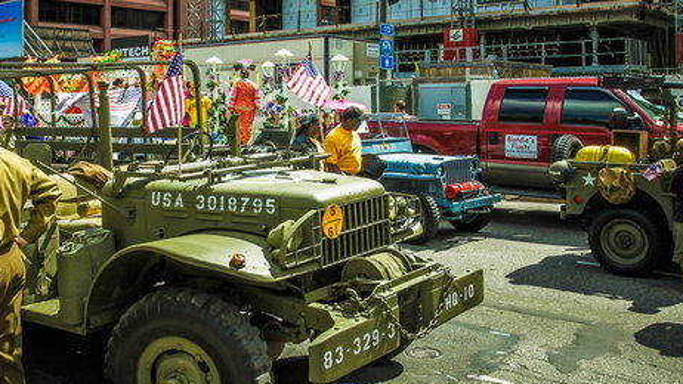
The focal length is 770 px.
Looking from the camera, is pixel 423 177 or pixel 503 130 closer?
pixel 423 177

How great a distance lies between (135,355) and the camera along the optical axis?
4320 mm

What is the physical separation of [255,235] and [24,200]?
1.41 metres

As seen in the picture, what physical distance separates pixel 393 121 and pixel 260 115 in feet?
21.9

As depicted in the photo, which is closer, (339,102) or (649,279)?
(649,279)

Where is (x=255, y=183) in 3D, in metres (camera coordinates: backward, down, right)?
(-5.00, -0.05, -0.57)

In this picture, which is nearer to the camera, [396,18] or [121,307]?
[121,307]

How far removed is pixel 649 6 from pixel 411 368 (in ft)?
86.4

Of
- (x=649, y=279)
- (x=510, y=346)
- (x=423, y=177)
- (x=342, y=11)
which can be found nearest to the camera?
(x=510, y=346)

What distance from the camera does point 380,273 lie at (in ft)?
16.0

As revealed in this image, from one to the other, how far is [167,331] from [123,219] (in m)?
1.19

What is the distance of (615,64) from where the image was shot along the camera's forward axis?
30709 mm

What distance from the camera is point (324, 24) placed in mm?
36795

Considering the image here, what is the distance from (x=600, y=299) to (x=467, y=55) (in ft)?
73.9

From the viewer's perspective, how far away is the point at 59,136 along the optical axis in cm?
645

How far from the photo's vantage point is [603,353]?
6545 mm

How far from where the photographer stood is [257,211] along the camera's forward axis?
4735 mm

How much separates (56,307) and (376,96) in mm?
18709

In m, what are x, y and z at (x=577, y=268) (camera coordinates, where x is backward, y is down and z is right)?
(-9.74, 0.90, 2.76)

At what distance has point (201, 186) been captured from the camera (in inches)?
194

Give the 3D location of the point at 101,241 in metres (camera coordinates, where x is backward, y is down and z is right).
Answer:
(-4.94, 0.33, -1.59)

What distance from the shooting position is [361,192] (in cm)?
507

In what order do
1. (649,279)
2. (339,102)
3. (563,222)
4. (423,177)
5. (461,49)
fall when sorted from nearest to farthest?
(649,279) → (423,177) → (563,222) → (339,102) → (461,49)
